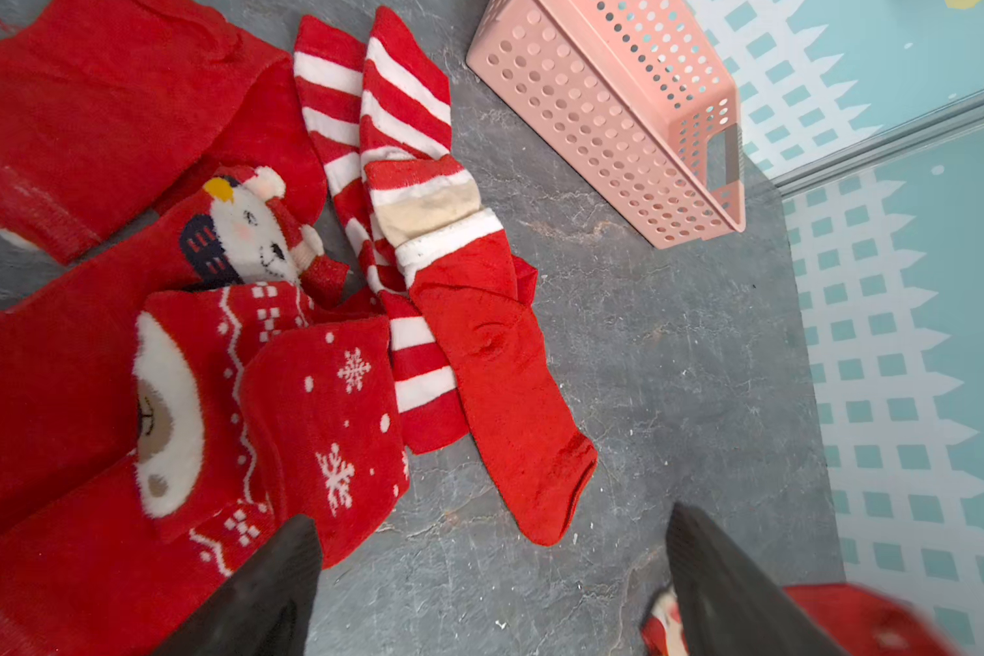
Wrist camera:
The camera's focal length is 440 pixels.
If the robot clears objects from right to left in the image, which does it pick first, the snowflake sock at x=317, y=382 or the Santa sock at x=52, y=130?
the snowflake sock
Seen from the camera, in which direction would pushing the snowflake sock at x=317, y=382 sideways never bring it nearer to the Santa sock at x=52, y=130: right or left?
right
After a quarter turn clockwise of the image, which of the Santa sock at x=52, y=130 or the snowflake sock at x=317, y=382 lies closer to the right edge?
the Santa sock
